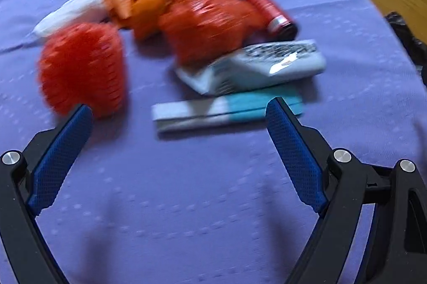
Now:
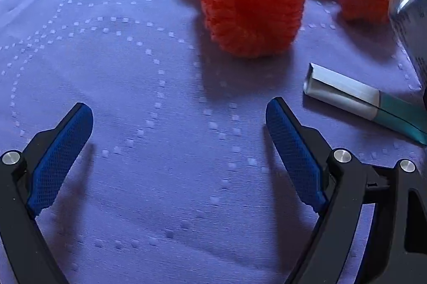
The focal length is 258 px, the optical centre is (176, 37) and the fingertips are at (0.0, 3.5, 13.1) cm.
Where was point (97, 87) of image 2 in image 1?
out of view
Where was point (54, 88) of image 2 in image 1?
out of view
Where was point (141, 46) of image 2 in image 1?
[13, 117]
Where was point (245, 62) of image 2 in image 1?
[92, 122]
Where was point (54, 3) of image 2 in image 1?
out of view
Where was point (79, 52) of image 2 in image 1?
out of view
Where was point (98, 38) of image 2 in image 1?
out of view
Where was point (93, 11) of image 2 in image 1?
out of view
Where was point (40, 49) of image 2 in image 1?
out of view
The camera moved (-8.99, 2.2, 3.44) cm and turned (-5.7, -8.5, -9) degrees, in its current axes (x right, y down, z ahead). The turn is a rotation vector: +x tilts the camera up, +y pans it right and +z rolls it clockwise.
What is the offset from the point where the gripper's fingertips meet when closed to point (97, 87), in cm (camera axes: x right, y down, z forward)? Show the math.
Same point in image 1: out of view, so can't triangulate
Depth by eye ~ 14.0 cm
Right of the camera ~ -4.5 cm
Down from the camera ~ 2.9 cm
Offset = (right, down, depth) - fingertips = (-4.5, 2.9, 14.0) - (0.0, 3.5, 13.1) = (-4.5, -0.6, 0.9) cm
Between the fingers? maybe
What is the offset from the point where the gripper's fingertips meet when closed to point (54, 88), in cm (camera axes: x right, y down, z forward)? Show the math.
Same point in image 1: out of view, so can't triangulate
Depth by eye ~ 14.2 cm
Right of the camera ~ -7.4 cm
Down from the camera ~ 3.1 cm
Offset = (right, down, depth) - fingertips = (-7.4, 3.1, 14.2) - (0.0, 3.5, 13.1) = (-7.4, -0.4, 1.1) cm
Between the fingers? no
